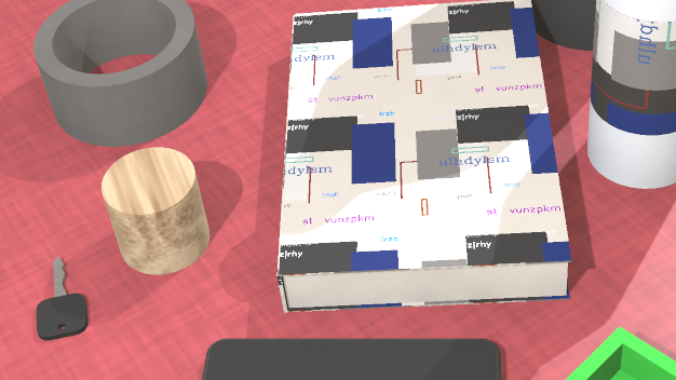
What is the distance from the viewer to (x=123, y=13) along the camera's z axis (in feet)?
2.62

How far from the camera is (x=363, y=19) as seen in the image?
77.6 centimetres

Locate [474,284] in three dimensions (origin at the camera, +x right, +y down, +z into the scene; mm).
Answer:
(69, 48, 644)

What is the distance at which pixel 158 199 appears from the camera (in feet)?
2.16

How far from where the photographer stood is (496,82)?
724 mm

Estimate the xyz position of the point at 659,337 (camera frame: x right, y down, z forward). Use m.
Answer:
(0.157, 0.072, 0.627)

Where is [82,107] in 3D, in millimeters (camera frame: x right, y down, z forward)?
(-150, -49, 742)

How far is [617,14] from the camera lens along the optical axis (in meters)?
0.63

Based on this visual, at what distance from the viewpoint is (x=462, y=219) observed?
653mm

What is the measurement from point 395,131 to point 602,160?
0.11m

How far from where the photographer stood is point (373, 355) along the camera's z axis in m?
0.62

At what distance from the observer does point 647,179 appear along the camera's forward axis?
27.25 inches

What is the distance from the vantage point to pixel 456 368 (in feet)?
2.02

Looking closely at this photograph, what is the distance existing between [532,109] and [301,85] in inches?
5.28
